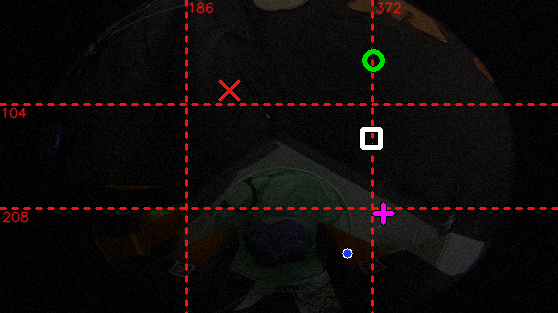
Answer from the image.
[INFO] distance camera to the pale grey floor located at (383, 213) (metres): 0.574
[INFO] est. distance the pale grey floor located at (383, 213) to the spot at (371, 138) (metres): 0.384
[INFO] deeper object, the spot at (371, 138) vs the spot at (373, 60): spot at (371, 138)
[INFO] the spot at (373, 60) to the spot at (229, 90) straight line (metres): 0.769
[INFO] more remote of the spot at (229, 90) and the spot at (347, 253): spot at (229, 90)
